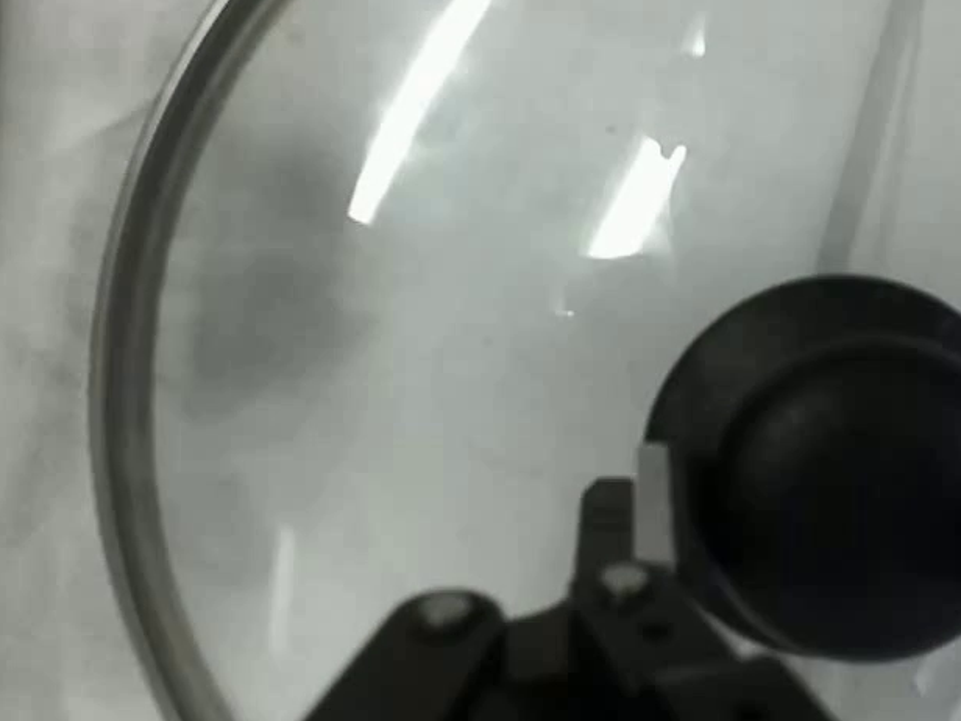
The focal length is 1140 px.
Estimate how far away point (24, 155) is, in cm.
19.6
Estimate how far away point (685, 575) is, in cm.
15.5
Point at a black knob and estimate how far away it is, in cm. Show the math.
Position in the image: (869, 495)
Endpoints: (818, 657), (858, 277)
Span in pixels = sqrt((858 - 818)^2 + (657 - 277)^2) = 382 px
Actual span: about 5.3 cm
Depth = focal length * actual span / span in pixels = 1140 * 5.3 / 382 = 15.8 cm
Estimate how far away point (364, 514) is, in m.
0.20
